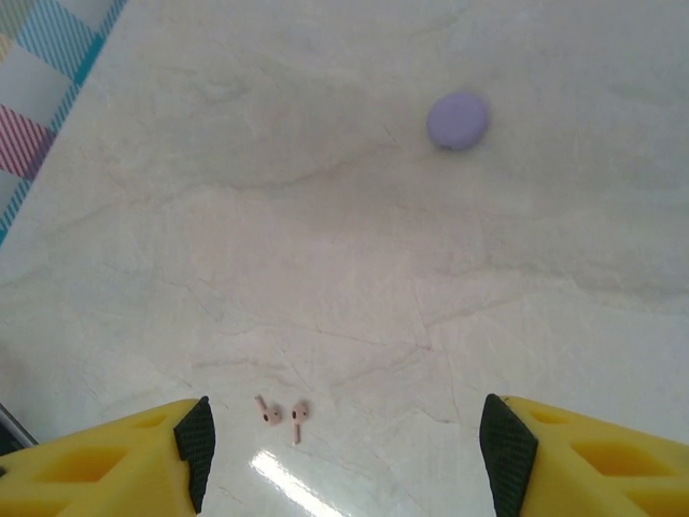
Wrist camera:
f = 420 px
Looking at this photo, what's the depth of pixel [176, 185]? -> 494 millimeters
Looking at this photo, what's the depth of pixel [505, 371]? -> 304 millimeters
Looking at this photo, what's the depth of pixel [570, 319]? -> 296 millimeters
Looking at this photo, what's the depth of pixel [181, 329]? -> 434 millimeters
